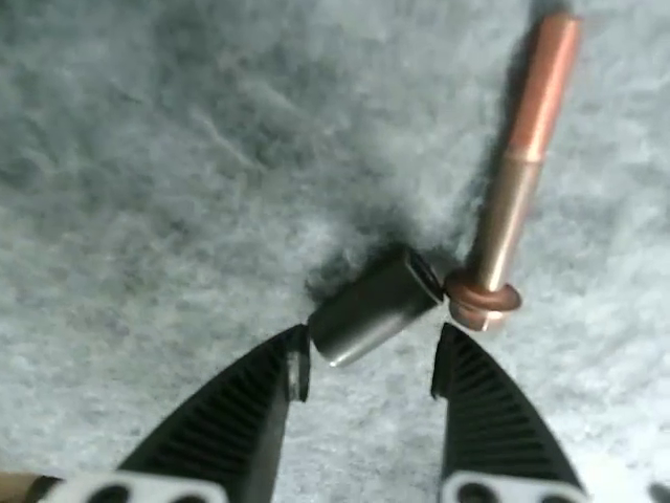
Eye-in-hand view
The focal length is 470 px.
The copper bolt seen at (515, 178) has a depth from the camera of 11cm.
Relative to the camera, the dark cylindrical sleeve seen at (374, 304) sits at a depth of 12cm.
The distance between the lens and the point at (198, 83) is 10cm.
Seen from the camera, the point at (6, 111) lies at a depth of 10cm.
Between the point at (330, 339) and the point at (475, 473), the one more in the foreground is the point at (475, 473).
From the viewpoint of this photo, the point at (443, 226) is 12cm away.
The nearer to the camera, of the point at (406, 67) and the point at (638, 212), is the point at (406, 67).
